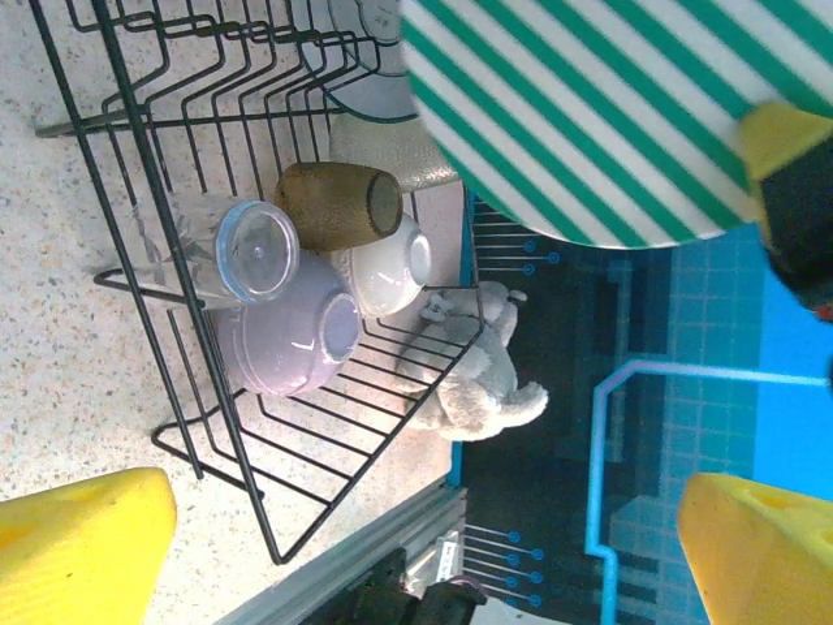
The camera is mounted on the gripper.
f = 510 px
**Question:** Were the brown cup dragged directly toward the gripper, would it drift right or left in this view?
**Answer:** Right

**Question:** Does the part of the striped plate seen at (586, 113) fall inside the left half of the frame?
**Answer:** No

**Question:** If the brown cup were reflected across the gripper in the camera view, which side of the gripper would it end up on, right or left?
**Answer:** Right

